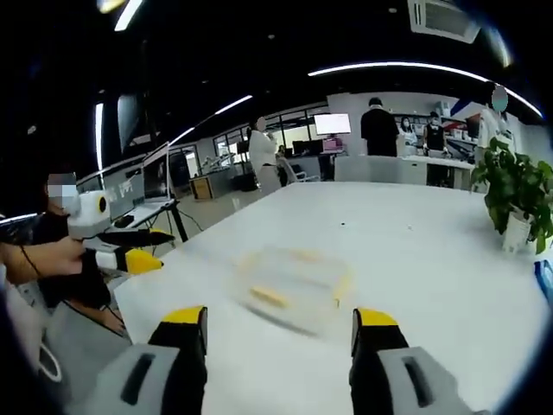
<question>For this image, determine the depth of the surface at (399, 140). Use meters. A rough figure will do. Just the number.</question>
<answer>1.9</answer>
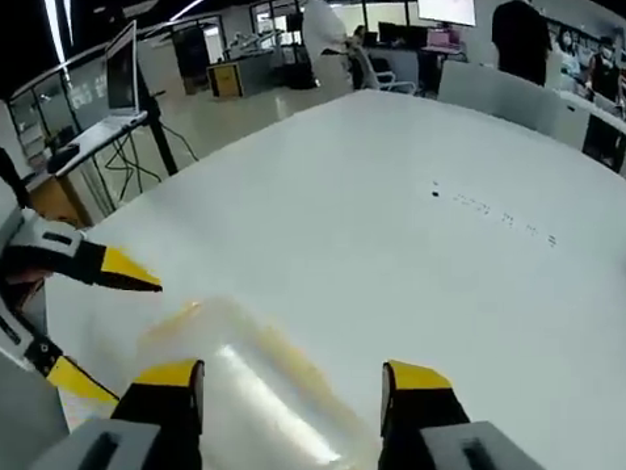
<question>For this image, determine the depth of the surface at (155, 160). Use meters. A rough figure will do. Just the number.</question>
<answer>2.3</answer>
